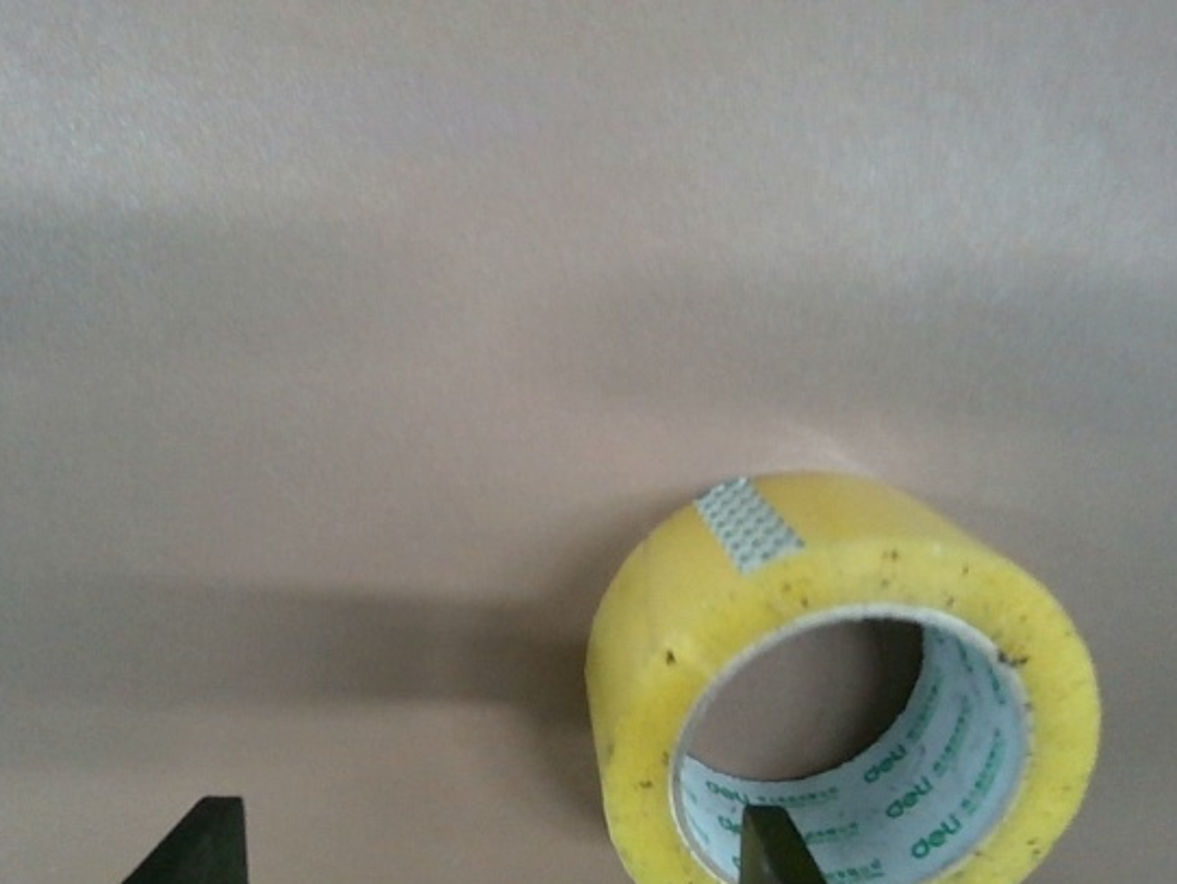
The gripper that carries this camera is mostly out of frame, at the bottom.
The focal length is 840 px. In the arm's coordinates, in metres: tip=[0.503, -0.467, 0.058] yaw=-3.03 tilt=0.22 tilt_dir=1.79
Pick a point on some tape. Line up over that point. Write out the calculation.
Tape: at (934, 819)
Going straight down, the gripper lands at: (502, 694)
Offset right in the picture ≈ 0.103 m
Offset up in the picture ≈ -0.018 m
Picture right, in the arm's axes = (cos(yaw), sin(yaw)) = (cos(-3.03), sin(-3.03)) = (-0.994, -0.111)
Picture up, in the arm's axes = (-sin(yaw), cos(yaw)) = (0.111, -0.994)
Move = offset right * picture right + offset up * picture up = 0.103 * (-0.994, -0.111) + (-0.018) * (0.111, -0.994) = (-0.104, 0.006) m
Target = tip + move = (0.503, -0.467) + (-0.104, 0.006) = (0.399, -0.461) m
Distance to move = sqrt((-0.104)^2 + 0.006^2) = 0.104 m
Lined up to begin with (within 0.02 m)? 0.104 >= 0.02, so no
